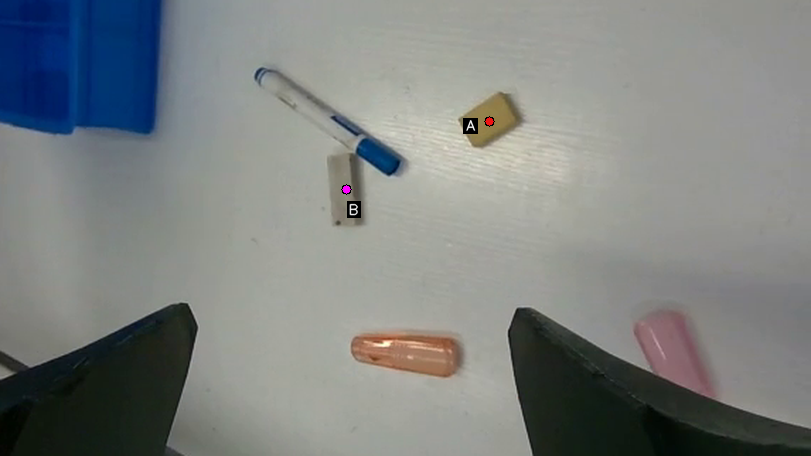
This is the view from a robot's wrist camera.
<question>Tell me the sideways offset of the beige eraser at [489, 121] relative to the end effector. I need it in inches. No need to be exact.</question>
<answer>right 3 inches</answer>
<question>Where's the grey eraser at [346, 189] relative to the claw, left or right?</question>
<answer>left</answer>
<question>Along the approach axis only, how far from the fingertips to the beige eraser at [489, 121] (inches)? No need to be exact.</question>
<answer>8 inches</answer>
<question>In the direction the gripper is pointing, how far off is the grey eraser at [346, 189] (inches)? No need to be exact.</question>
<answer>9 inches</answer>
